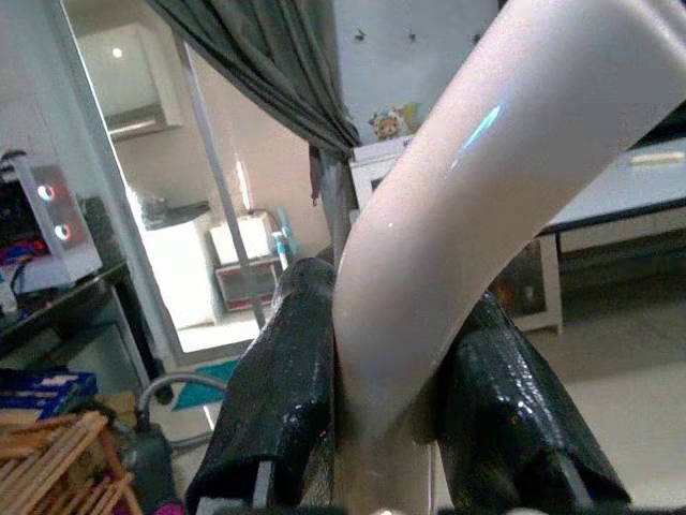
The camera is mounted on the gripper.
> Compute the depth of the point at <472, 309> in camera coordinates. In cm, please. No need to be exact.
7
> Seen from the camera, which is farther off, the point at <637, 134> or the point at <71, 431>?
point at <71, 431>
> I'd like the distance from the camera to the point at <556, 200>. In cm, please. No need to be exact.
6
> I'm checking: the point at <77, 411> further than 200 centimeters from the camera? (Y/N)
N
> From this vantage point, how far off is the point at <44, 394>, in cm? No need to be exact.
111
